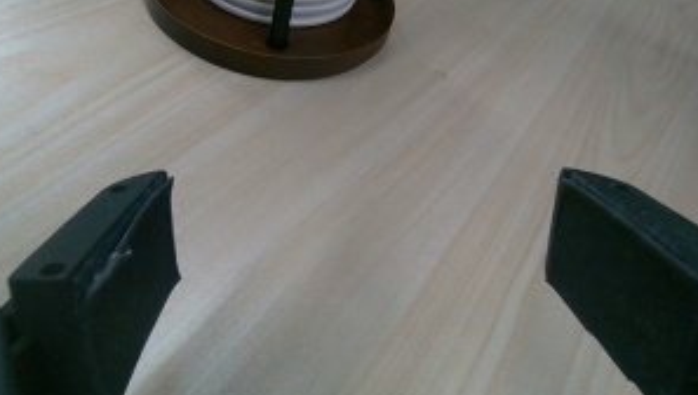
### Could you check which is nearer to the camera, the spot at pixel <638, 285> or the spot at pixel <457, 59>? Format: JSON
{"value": "spot at pixel <638, 285>"}

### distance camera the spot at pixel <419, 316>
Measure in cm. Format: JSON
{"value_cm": 14.7}

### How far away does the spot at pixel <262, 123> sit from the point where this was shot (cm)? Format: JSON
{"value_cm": 17.5}

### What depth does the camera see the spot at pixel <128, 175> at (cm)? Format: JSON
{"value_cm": 14.7}

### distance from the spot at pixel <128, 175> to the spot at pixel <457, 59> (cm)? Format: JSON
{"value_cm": 15.5}

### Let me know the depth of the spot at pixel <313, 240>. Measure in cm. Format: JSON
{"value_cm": 15.2}

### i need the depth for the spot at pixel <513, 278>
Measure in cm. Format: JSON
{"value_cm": 16.5}

